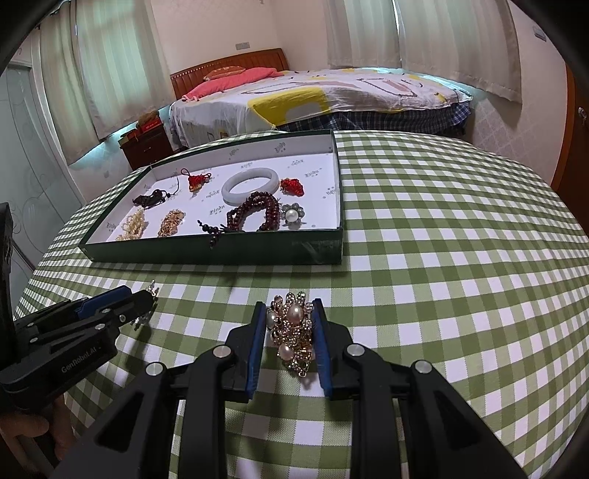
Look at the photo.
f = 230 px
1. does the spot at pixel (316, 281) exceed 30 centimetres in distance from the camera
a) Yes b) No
b)
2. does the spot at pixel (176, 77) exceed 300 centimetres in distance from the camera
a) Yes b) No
b)
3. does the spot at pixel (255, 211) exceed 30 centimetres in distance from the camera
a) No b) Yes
a)
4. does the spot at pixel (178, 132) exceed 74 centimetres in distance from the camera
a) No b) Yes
b)
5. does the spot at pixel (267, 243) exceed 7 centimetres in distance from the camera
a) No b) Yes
b)
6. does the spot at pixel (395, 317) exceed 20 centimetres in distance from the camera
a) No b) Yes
a)
